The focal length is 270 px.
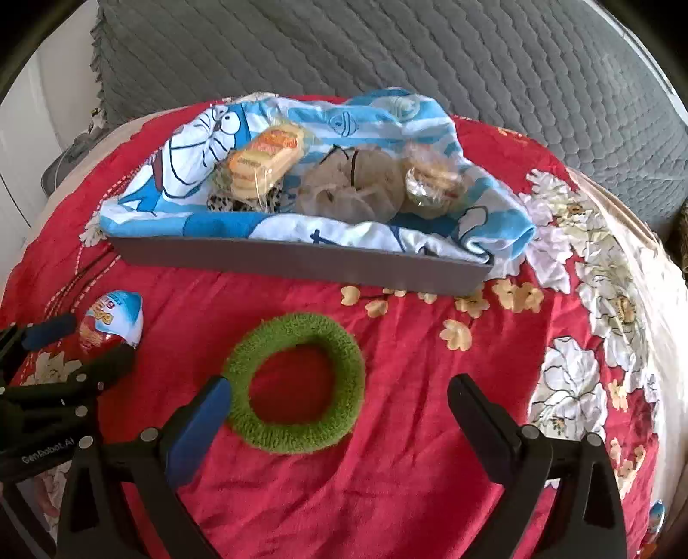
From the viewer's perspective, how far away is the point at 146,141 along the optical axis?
0.28 m

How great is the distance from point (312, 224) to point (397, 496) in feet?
0.52

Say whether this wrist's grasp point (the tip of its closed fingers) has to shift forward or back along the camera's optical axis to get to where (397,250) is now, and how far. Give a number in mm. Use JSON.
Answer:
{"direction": "forward", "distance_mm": 19}

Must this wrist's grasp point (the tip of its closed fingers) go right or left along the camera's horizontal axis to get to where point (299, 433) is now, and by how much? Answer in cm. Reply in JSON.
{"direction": "left", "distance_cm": 2.1}

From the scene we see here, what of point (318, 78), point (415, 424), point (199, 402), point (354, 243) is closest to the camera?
point (199, 402)

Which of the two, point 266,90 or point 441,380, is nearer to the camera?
point 441,380

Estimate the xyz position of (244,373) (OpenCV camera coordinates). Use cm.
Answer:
(-5.0, 3.7, 12.6)

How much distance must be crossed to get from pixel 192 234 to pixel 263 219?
0.160 feet

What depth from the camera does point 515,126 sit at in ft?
1.28

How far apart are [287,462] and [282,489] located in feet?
0.05

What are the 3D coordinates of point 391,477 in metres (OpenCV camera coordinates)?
(0.026, 0.091, 0.113)

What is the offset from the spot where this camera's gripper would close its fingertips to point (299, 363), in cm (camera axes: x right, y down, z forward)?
(-2.4, -0.2, 1.5)

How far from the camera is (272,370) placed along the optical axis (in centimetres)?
14.2

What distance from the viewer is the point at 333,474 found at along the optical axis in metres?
0.11

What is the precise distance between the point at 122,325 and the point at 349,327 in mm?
153

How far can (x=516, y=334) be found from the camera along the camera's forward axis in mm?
146

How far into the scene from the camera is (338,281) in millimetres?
174

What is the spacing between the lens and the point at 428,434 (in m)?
0.12

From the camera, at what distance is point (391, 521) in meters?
0.10

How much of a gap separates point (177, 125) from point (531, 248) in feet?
1.67

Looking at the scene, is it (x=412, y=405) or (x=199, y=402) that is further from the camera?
(x=412, y=405)

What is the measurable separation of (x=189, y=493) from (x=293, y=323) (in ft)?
0.40

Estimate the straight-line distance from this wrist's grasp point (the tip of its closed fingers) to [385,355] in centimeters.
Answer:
3.2

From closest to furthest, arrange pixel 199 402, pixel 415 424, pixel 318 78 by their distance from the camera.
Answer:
pixel 199 402 → pixel 415 424 → pixel 318 78

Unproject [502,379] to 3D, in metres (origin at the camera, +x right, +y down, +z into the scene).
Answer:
(0.097, 0.047, 0.133)

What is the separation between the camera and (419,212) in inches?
6.78

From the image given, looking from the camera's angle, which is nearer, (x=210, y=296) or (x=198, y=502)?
(x=198, y=502)
